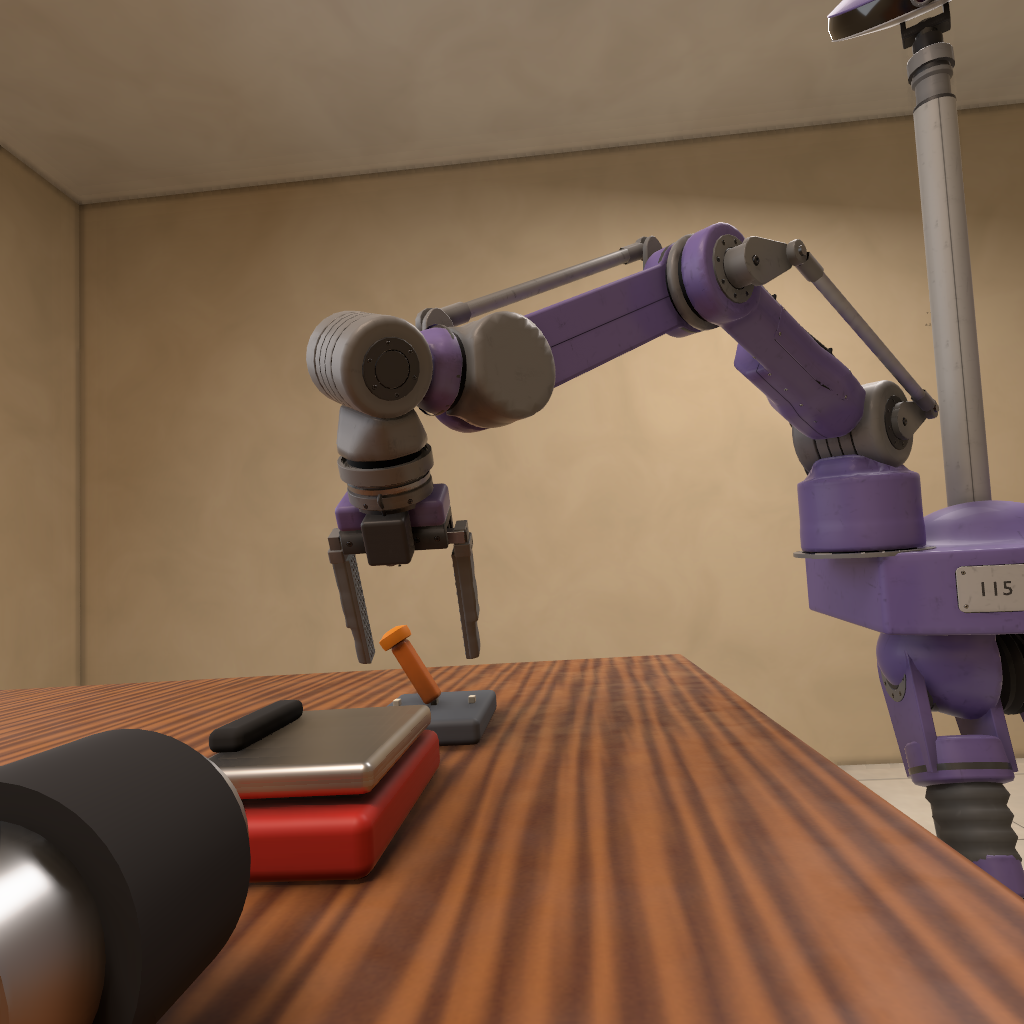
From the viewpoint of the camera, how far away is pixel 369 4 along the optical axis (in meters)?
2.282

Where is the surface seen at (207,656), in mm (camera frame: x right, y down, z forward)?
(-1400, 664, 3074)

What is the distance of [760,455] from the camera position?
295.8 centimetres

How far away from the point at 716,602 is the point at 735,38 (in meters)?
2.222

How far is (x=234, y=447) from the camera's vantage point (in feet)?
10.344

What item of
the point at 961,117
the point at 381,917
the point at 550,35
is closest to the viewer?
the point at 381,917

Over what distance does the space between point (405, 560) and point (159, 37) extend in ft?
9.172

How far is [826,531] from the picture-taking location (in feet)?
2.802

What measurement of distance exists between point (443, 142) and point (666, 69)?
998mm

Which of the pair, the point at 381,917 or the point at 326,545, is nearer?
the point at 381,917

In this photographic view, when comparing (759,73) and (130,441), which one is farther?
(130,441)

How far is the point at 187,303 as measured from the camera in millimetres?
3236

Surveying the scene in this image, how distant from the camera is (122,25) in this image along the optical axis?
2303 millimetres

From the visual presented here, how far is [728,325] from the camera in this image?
705 millimetres

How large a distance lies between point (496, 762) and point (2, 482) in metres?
3.093

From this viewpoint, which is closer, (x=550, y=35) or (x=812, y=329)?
(x=550, y=35)

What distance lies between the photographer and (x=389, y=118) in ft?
9.346

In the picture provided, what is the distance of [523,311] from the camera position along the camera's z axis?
310.1 centimetres

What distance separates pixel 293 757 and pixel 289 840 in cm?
4.5

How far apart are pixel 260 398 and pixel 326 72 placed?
1.381 meters

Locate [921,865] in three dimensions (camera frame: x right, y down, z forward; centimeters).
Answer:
(17.7, 15.3, 29.0)

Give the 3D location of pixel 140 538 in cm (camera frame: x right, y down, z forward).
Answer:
(-175.0, 12.5, 314.9)

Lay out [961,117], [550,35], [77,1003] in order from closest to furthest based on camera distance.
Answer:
[77,1003] < [550,35] < [961,117]
